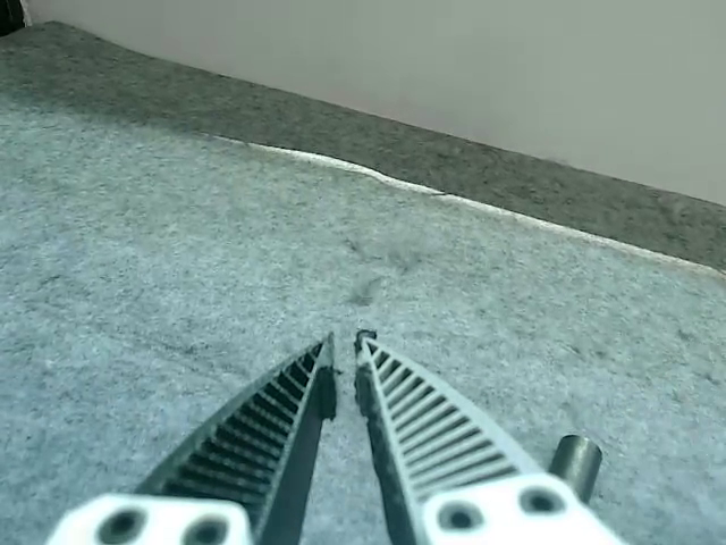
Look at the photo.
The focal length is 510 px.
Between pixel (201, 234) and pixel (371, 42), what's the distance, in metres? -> My estimate is 0.230 metres.
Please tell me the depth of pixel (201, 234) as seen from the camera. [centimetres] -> That's 30.8 centimetres.
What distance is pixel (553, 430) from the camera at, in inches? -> Pixel (553, 430) sits about 9.3 inches away.
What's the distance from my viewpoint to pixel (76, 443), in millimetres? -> About 205 millimetres from the camera.
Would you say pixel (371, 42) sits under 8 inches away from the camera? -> No.
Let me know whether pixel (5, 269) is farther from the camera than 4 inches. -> Yes.
